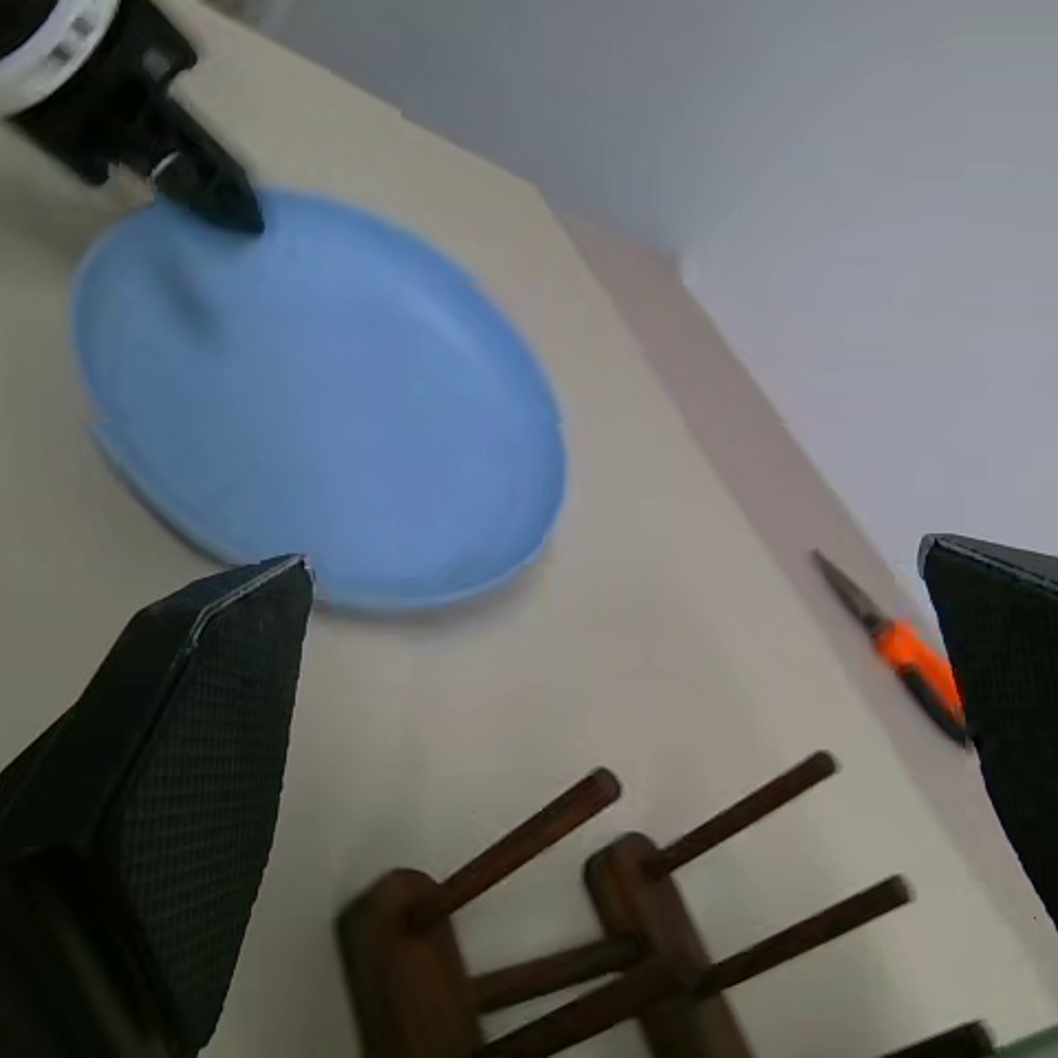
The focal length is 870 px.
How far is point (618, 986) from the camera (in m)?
0.201
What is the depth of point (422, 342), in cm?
41.9
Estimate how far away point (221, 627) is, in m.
0.076
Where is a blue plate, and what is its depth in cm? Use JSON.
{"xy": [309, 386], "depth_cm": 34.8}
